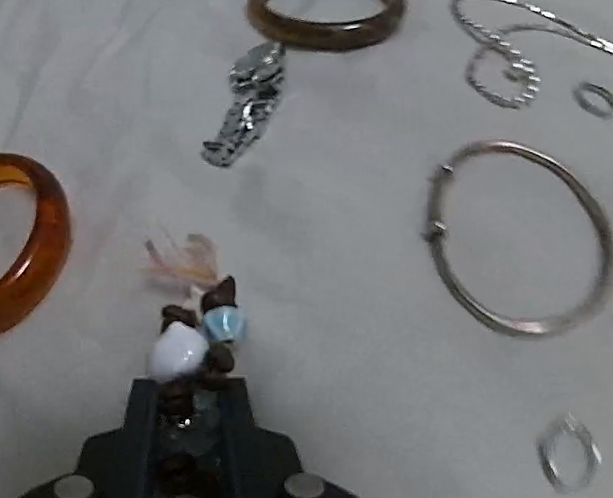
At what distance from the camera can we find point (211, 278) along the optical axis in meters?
0.141

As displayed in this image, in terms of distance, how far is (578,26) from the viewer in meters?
0.220

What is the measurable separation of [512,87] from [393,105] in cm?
5.8

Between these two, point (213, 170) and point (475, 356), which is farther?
point (213, 170)

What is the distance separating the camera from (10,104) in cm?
18.7

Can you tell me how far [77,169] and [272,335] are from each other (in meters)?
0.096

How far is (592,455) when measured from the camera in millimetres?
113

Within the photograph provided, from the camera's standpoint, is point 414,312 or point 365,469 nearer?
point 365,469

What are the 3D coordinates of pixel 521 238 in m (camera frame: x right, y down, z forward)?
(0.070, -0.004, 0.149)

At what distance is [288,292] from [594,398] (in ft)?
0.320

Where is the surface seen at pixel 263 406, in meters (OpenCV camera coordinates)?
(-0.010, 0.040, 0.122)

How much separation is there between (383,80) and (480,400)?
124 mm

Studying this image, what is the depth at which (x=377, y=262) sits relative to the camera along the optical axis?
0.144 meters

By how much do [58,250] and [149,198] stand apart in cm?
3.5

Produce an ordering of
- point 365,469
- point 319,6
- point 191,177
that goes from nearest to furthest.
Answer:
point 365,469 < point 191,177 < point 319,6

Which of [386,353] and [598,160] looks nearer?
[386,353]

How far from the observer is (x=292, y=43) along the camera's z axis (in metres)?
0.201

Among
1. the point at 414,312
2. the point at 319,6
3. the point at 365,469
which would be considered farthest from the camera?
the point at 319,6

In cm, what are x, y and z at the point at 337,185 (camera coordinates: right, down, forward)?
(1.0, -2.1, 16.0)

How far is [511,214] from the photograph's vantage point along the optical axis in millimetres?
154

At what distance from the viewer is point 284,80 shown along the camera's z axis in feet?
0.614

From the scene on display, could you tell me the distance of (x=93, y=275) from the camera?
14.1 cm

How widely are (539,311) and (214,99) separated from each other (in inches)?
5.40
